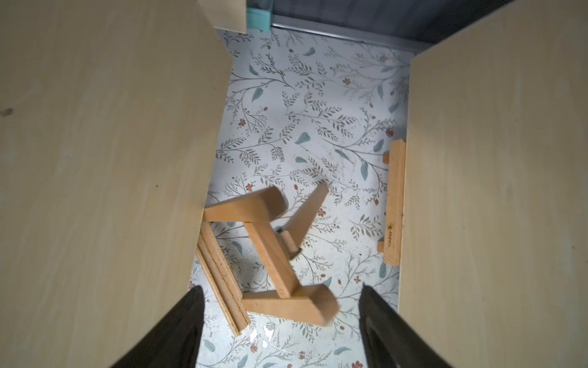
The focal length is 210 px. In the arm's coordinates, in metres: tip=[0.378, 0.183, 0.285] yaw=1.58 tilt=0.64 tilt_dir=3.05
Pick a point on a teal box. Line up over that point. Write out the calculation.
Teal box: pixel (260, 12)
Going straight down, the gripper lands at: (274, 239)
Error right in the image ≈ -0.030 m
Error up in the image ≈ 0.383 m
Image right, in the arm's axes = (cos(yaw), sin(yaw)) = (cos(1.58), sin(1.58)) = (-0.009, 1.000)
Image up, in the arm's axes = (-sin(yaw), cos(yaw)) = (-1.000, -0.009)
Move = error right × image right + error up × image up = -0.030 × (-0.009, 1.000) + 0.383 × (-1.000, -0.009) = (-0.383, -0.033) m
Goal = tip + move = (0.378, 0.183) + (-0.383, -0.033) = (-0.005, 0.150) m
Distance to move = √((-0.383)² + (-0.033)²) = 0.384 m
Already lined up (within 0.02 m)? 0.384 ≥ 0.02, so no
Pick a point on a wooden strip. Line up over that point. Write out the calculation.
Wooden strip: pixel (395, 201)
Going straight down, the gripper lands at: (274, 239)
Error right in the image ≈ 0.204 m
Error up in the image ≈ 0.062 m
Image right, in the arm's axes = (cos(yaw), sin(yaw)) = (cos(1.58), sin(1.58)) = (-0.009, 1.000)
Image up, in the arm's axes = (-sin(yaw), cos(yaw)) = (-1.000, -0.009)
Move = error right × image right + error up × image up = 0.204 × (-0.009, 1.000) + 0.062 × (-1.000, -0.009) = (-0.064, 0.203) m
Goal = tip + move = (0.378, 0.183) + (-0.064, 0.203) = (0.314, 0.386) m
Distance to move = √((-0.064)² + 0.203²) = 0.213 m
Already lined up (within 0.02 m)? 0.213 ≥ 0.02, so no
